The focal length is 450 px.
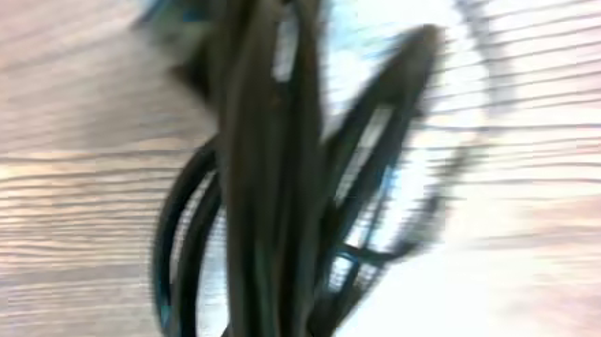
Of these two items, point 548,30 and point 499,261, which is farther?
point 499,261

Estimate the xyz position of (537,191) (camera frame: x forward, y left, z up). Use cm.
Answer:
(25.5, -13.2, -1.3)

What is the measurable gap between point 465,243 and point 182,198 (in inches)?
6.46

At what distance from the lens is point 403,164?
24.5 cm

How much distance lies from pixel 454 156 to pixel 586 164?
7.4cm

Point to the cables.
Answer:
[284,180]

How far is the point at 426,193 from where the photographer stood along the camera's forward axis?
0.823ft

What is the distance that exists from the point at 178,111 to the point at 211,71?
0.027 metres

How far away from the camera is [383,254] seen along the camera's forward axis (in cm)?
26.2

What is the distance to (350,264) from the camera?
26.2cm

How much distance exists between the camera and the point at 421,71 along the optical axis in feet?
0.750

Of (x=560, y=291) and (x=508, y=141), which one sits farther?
(x=560, y=291)

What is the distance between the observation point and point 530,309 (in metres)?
0.281

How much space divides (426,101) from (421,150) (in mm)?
26

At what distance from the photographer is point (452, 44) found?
0.741ft

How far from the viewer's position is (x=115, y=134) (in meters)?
0.228

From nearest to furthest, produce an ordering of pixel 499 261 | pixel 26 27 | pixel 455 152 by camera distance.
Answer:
pixel 26 27 → pixel 455 152 → pixel 499 261

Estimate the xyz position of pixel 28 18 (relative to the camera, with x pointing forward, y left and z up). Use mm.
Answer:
(207, 132, 73)
